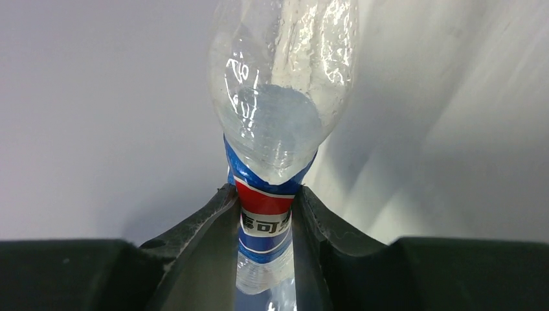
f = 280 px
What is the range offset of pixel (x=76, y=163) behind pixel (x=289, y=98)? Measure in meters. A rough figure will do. 0.25m
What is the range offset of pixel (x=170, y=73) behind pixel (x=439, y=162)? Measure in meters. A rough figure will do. 0.17m
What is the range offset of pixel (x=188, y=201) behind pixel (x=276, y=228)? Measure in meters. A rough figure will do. 0.34m
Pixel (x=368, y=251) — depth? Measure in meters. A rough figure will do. 0.07m
